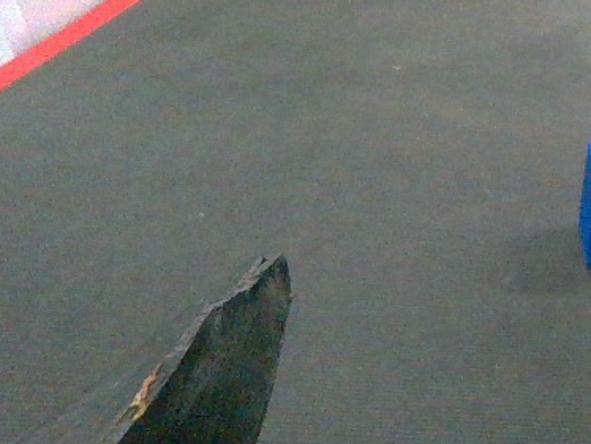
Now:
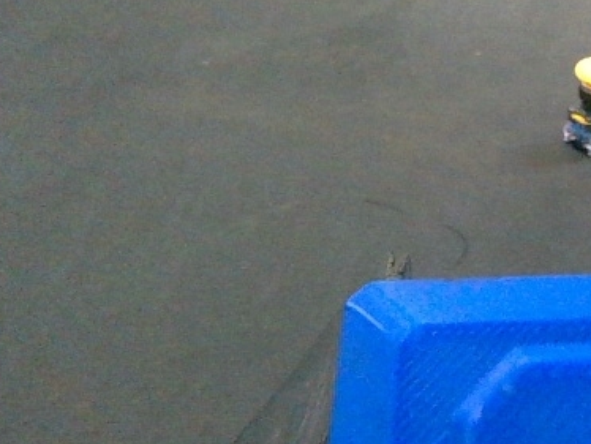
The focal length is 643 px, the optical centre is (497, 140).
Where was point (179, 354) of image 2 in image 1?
[431, 330]
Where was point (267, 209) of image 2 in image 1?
[489, 200]
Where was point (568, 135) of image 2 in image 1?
out of view
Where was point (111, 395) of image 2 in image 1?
[370, 364]
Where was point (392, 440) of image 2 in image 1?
out of view
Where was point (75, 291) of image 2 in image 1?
[314, 262]
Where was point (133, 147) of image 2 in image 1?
[343, 138]
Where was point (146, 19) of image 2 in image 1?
[330, 31]
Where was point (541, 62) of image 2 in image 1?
out of view
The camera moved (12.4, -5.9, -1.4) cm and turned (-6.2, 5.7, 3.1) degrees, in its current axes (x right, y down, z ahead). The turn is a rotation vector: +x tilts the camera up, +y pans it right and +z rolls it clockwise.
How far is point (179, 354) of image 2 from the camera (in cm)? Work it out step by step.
Same point in image 1: (431, 330)
Lens distortion: small
Without the rotation = (431, 330) rotated by (6.2, -5.7, -3.1) degrees = (376, 263)
Shift in x = 376 - 179 = 197 px
Pixels from centre = 376 - 497 = -121 px
Depth = (focal length * move right - pixels from centre * move ahead) / shift = (643 * 12.4 - (-121) * (-1.4)) / 197 = (7973.2 - 169.4) / 197 = 7803.8 / 197 = 39.6 cm
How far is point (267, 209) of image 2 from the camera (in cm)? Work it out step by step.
Same point in image 1: (489, 200)
Lens distortion: small
Without the rotation = (489, 200) rotated by (6.2, -5.7, -3.1) degrees = (426, 132)
Shift in x = 426 - 267 = 159 px
Pixels from centre = 426 - 497 = -71 px
Depth = (focal length * move right - pixels from centre * move ahead) / shift = (643 * 12.4 - (-71) * (-1.4)) / 159 = (7973.2 - 99.4) / 159 = 7873.8 / 159 = 49.5 cm
